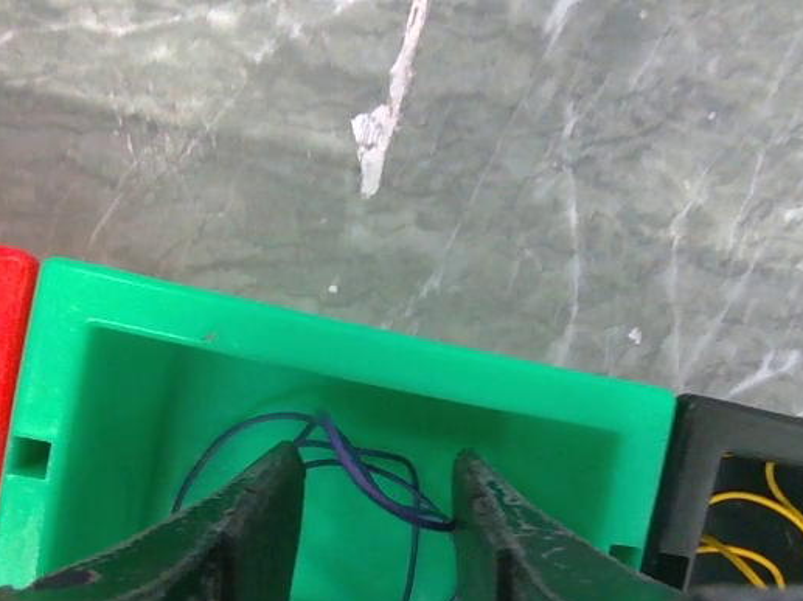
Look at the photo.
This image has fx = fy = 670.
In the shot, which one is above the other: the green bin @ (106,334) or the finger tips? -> The green bin @ (106,334) appears above the finger tips in the shot.
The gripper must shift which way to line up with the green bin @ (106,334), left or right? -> For the green bin @ (106,334), it's left.
